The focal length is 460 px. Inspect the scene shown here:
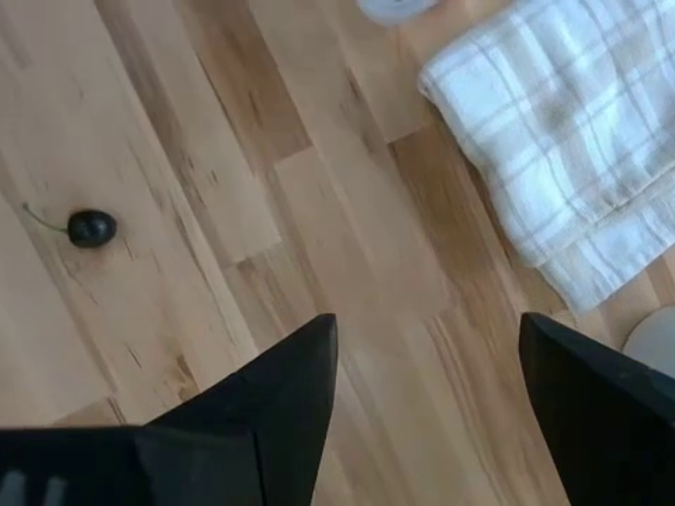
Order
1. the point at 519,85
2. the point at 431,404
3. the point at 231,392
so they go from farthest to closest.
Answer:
the point at 431,404
the point at 519,85
the point at 231,392

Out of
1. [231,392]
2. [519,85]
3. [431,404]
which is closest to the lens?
[231,392]

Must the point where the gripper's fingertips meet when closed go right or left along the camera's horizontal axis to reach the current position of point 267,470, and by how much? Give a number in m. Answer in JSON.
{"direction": "left", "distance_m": 0.033}

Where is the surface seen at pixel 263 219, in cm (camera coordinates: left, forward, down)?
(4.7, 30.6, -2.1)

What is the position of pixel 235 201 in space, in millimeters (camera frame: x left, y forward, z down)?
(65, 306, -33)

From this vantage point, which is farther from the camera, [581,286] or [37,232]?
[37,232]

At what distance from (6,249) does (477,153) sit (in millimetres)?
296

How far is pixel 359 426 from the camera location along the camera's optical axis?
304 millimetres

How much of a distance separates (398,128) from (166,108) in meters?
0.15

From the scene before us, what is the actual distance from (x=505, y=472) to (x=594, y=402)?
0.913 feet

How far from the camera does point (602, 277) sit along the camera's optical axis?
28.1 cm

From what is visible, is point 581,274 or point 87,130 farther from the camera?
point 87,130

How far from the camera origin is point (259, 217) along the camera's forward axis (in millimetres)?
306

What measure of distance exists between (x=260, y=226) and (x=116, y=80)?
0.424ft

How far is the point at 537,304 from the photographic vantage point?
30.4 cm

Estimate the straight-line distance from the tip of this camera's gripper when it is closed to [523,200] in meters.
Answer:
0.19

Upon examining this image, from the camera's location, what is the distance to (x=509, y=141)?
26.8 cm

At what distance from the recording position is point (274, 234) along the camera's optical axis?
0.30 meters

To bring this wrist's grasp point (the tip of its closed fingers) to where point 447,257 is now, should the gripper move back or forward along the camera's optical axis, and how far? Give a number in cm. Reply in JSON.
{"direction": "forward", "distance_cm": 19.8}

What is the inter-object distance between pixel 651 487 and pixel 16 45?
38.2 cm

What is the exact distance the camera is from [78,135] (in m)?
0.31

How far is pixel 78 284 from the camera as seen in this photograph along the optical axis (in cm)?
30.5

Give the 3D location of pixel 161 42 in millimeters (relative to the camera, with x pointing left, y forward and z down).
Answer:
(112, 307, -135)

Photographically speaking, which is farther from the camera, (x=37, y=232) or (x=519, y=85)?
(x=37, y=232)

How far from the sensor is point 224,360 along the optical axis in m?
0.30

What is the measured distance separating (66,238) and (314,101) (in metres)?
0.18

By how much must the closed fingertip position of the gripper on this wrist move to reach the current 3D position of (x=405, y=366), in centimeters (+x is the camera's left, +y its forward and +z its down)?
(-2.3, 19.8, 5.8)
